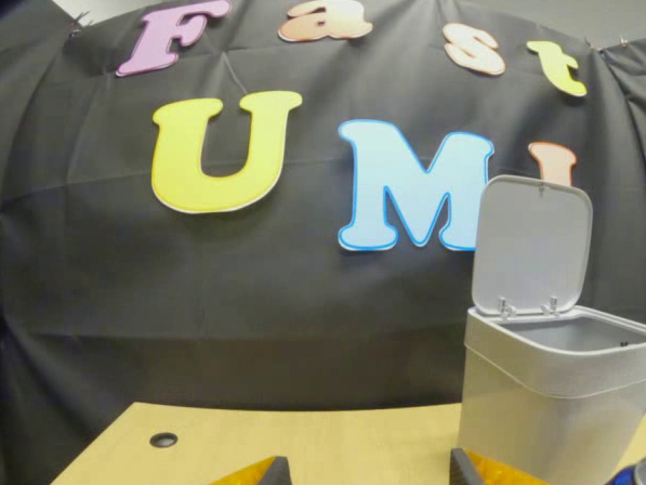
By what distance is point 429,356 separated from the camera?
708mm

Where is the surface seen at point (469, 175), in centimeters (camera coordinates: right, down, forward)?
(32.2, -18.4, 72.6)

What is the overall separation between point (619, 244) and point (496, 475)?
1066 mm

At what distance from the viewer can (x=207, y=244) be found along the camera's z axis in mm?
697

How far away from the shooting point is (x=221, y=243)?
698 millimetres

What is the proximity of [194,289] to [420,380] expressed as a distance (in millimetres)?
554

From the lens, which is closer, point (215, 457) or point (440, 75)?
point (215, 457)

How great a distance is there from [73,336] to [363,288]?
0.724 metres

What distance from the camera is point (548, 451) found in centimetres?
22.6

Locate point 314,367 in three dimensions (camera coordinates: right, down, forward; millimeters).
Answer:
(-22, 300, 693)

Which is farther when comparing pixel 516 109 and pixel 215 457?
pixel 516 109

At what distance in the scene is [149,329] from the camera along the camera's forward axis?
0.679 m

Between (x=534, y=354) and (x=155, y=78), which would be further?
(x=155, y=78)

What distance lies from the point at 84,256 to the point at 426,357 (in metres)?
0.843

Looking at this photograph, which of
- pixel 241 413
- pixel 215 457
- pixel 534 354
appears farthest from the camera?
pixel 241 413

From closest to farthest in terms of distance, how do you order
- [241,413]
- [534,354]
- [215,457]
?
[534,354], [215,457], [241,413]

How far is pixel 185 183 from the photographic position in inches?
27.42

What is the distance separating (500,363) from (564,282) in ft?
0.773

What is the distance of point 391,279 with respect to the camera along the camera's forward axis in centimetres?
71.2

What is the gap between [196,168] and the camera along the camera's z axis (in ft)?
2.299

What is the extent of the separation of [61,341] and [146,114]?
0.660 metres

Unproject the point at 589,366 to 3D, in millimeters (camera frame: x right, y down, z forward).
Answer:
(235, 112, 219)

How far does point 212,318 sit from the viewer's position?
686 millimetres
